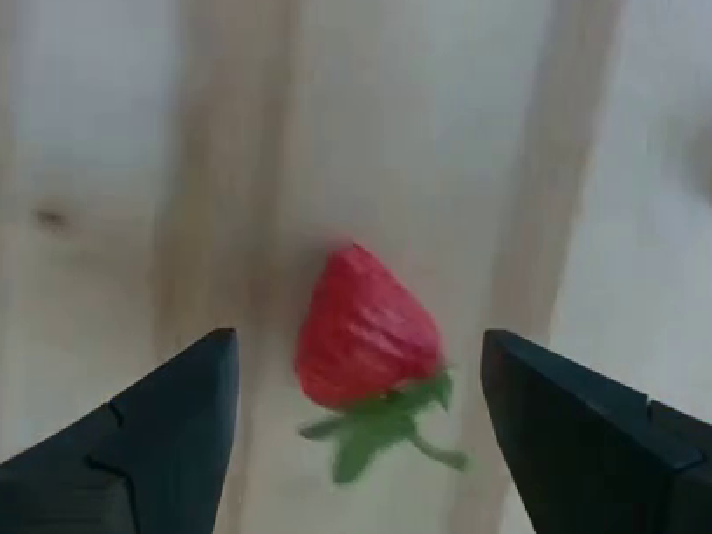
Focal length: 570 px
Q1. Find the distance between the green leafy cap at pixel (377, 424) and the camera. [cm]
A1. approx. 12.9cm

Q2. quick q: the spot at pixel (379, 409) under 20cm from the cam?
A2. yes

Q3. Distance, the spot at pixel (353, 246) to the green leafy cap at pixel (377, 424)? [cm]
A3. approx. 4.0cm

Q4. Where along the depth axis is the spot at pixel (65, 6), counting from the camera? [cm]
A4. approx. 10.8cm

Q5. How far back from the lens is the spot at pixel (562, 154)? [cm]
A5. approx. 13.8cm

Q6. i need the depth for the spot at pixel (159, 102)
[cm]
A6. approx. 11.5cm

